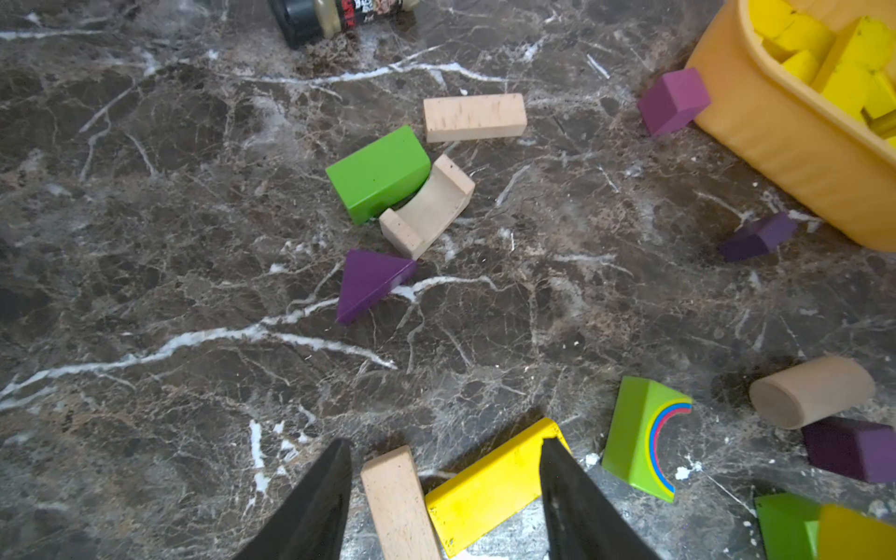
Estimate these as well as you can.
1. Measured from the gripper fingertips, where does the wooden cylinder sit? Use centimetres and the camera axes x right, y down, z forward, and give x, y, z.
(23.2, 1.7, 10.3)
